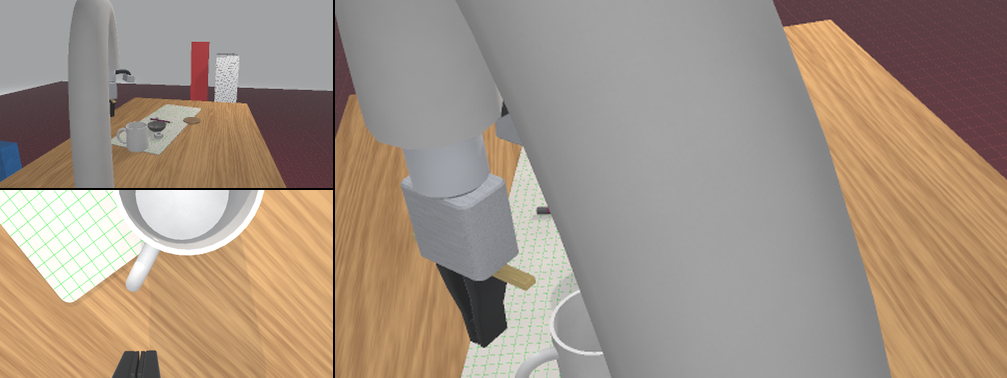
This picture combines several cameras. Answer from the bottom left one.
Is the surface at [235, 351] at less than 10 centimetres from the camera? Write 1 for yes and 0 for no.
0
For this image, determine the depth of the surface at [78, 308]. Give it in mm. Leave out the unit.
258
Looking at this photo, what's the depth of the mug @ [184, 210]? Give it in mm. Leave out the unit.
234
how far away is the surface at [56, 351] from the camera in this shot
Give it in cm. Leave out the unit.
26.7
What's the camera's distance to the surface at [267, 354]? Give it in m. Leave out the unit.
0.265
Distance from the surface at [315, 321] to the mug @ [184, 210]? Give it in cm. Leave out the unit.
14.6
